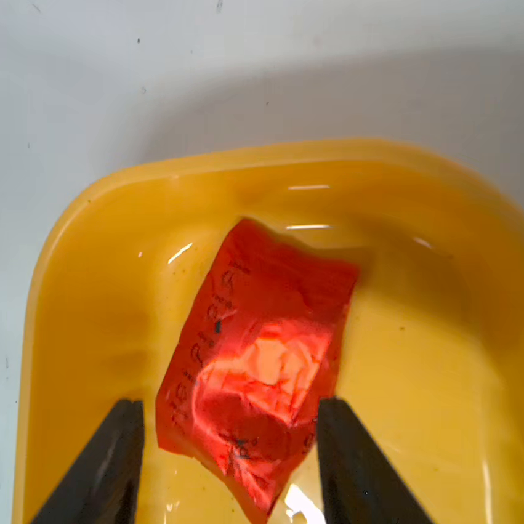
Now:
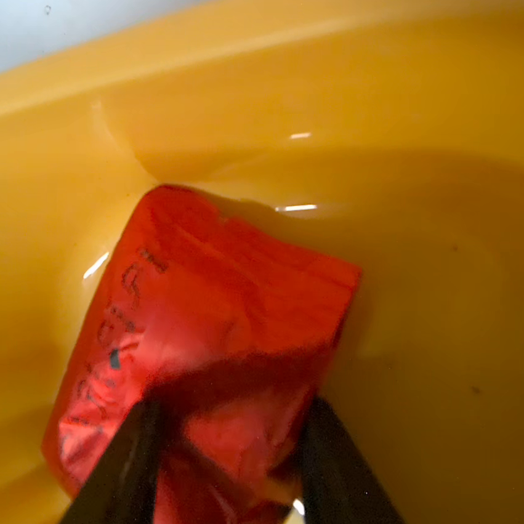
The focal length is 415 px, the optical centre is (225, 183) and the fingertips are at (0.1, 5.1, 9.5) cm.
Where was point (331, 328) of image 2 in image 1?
[345, 302]
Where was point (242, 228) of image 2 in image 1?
[289, 248]
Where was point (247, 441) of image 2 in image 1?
[299, 366]
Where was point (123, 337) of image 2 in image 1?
[224, 313]
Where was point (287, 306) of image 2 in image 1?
[320, 292]
